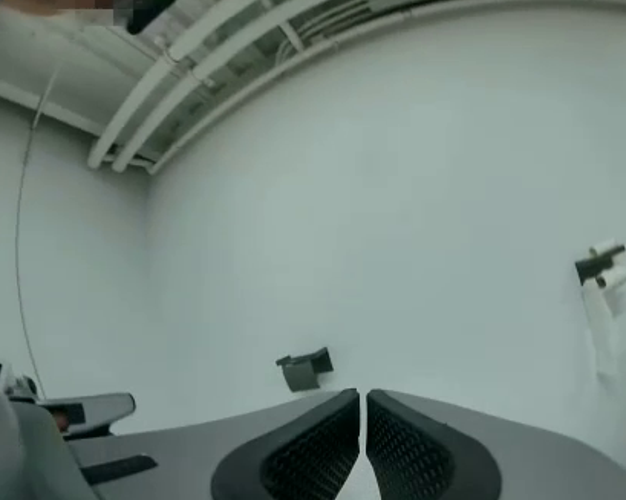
What depth would a depth sensor at the camera report for pixel (490, 188)? -> ~645 mm
Give me the depth of pixel (560, 198). -> ~513 mm
Which object, pixel (386, 379) or pixel (248, 144), has more distance to the camera? -> pixel (248, 144)
Between pixel (505, 370) and pixel (478, 176), which is at greater depth? -> pixel (478, 176)
At what distance from the camera does pixel (424, 321) appear? -> ~679 mm
Measure pixel (490, 188) to pixel (424, 321), straight line. -> ~529 mm
How much distance lies between pixel (560, 198) and pixel (478, 176), point to point? -> ~318 mm
